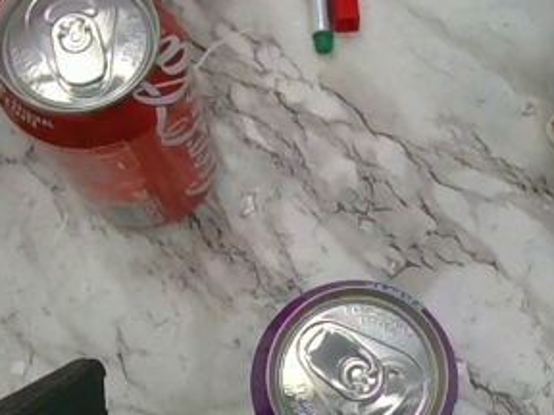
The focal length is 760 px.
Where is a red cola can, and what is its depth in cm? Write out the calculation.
Position in the image: (95, 70)
Opposite edges: (45, 154), (180, 25)
Apparent size = sqrt((180 - 45)**2 + (154 - 25)**2) = 187 px
Physical size ~ 6.3 cm
Depth = focal length * physical size / apparent size = 760 * 6.3 / 187 = 25.6 cm
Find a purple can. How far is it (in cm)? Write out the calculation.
Position in the image: (354, 383)
Opposite edges: (252, 384), (456, 384)
Apparent size = 456 - 252 = 204 px
Physical size ~ 6.1 cm
Depth = focal length * physical size / apparent size = 760 * 6.1 / 204 = 22.7 cm
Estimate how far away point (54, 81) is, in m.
0.24
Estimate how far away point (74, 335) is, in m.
0.33
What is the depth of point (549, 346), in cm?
34.7
